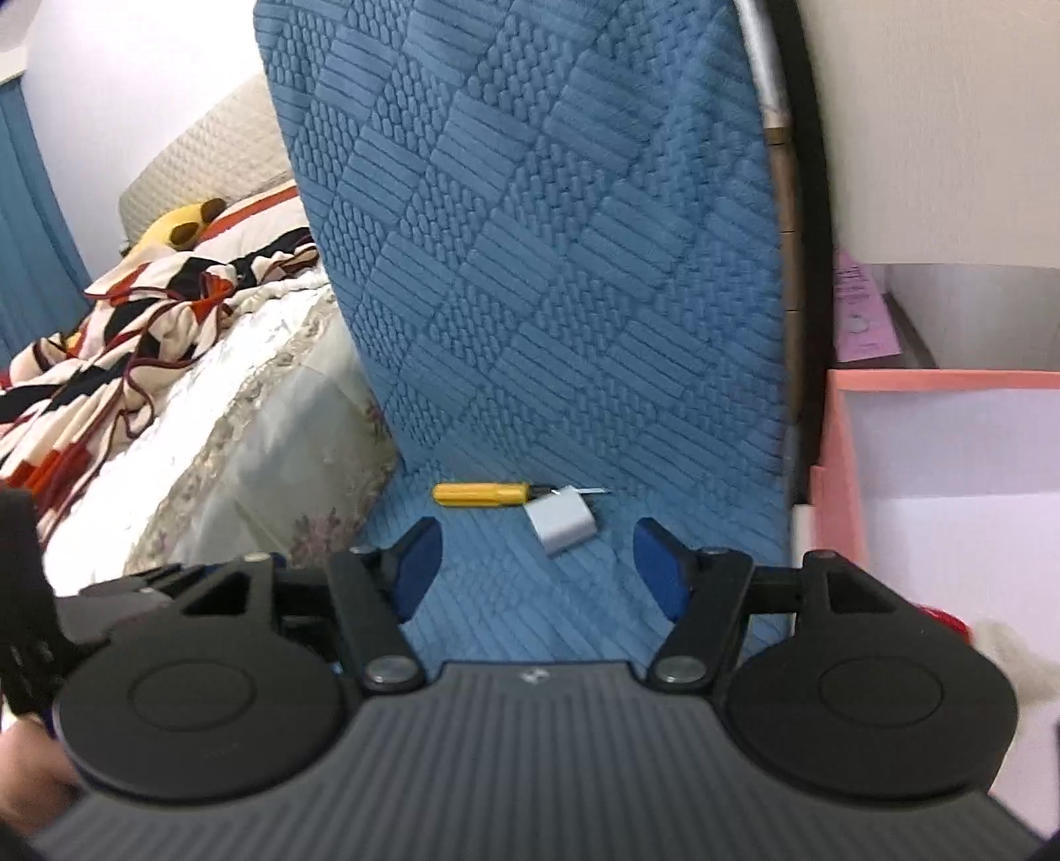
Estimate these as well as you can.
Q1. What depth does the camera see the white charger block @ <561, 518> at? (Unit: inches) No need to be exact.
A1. approx. 15 in

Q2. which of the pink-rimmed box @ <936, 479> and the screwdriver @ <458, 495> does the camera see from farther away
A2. the screwdriver

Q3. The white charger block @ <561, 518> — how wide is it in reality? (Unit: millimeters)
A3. approx. 46 mm

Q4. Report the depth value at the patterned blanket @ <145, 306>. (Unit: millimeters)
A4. approx. 663 mm

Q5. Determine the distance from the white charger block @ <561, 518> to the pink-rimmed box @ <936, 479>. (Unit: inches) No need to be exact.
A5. approx. 12 in

